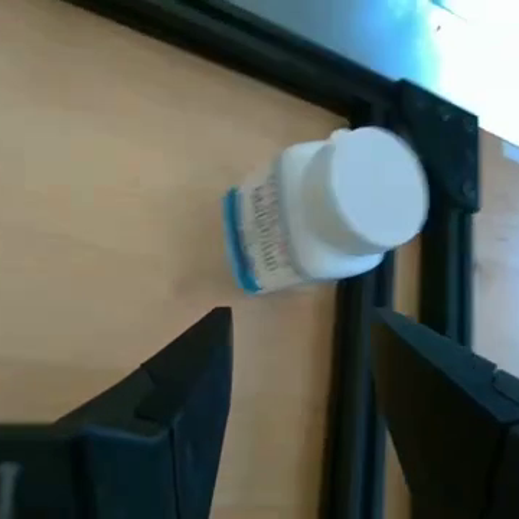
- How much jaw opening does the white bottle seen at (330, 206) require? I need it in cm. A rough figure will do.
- The breadth of the white bottle seen at (330, 206) is about 5 centimeters.
